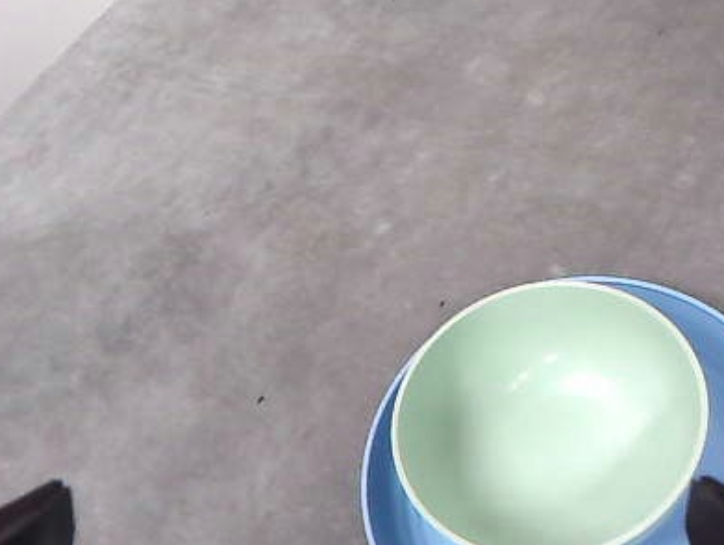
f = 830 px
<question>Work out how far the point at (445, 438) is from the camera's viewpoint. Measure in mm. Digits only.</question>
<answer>399</answer>
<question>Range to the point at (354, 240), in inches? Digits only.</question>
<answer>21.3</answer>
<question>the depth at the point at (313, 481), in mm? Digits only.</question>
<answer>444</answer>
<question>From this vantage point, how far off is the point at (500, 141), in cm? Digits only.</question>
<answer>54.3</answer>
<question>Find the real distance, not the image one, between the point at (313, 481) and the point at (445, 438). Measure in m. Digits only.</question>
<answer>0.086</answer>
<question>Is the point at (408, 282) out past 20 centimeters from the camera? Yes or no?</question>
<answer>yes</answer>
